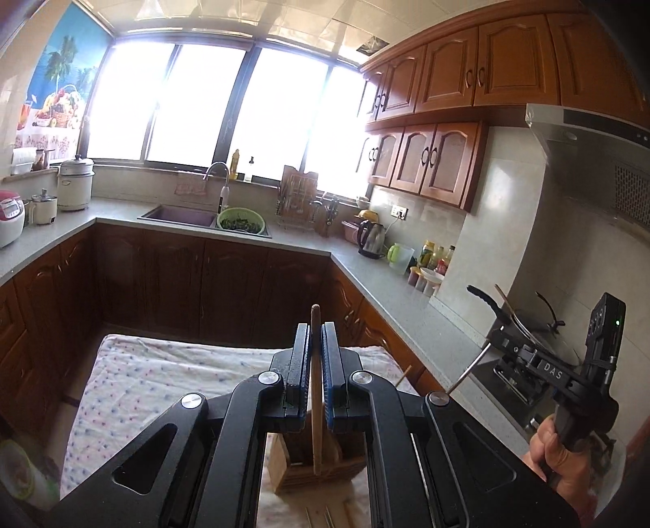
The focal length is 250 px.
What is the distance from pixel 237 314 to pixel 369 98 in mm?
1795

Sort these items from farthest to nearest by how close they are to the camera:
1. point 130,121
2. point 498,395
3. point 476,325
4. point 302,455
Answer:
1. point 130,121
2. point 476,325
3. point 498,395
4. point 302,455

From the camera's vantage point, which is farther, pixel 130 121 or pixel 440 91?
pixel 130 121

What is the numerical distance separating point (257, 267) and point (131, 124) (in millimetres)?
1678

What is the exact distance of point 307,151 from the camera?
6.294ft

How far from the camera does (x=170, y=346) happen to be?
0.512 meters

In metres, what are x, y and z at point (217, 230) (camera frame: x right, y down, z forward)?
(-0.532, -0.201, 1.330)

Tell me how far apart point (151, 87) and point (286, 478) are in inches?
95.97

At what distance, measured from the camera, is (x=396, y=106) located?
1223 mm

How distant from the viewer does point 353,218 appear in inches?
75.85

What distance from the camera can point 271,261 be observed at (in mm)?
1412

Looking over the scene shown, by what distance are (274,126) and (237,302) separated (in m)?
1.405

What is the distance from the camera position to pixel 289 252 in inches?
55.77

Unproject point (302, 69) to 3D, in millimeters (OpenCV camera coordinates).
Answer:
(-84, -1671, 1639)

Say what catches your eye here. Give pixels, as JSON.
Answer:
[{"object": "wooden holder", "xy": [321, 467]}]

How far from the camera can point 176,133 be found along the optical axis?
159.2 cm

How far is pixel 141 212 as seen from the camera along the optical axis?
1.285 m

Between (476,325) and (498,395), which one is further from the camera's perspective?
(476,325)
